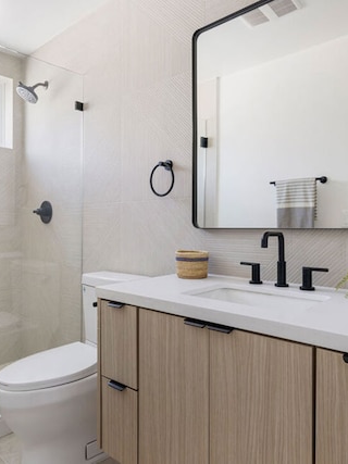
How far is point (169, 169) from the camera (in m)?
1.793
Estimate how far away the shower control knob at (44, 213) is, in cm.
234.4
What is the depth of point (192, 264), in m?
1.532
